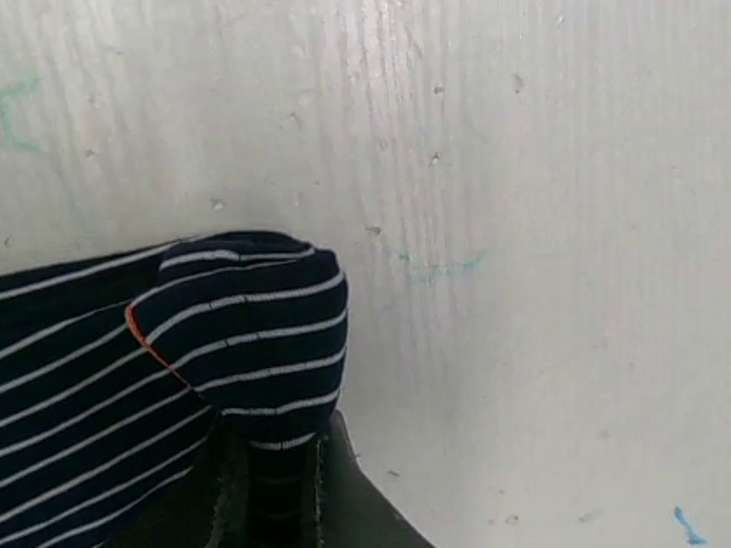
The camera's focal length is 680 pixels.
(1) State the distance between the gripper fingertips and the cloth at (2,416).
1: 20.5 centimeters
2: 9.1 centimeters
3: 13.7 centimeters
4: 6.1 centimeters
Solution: 4
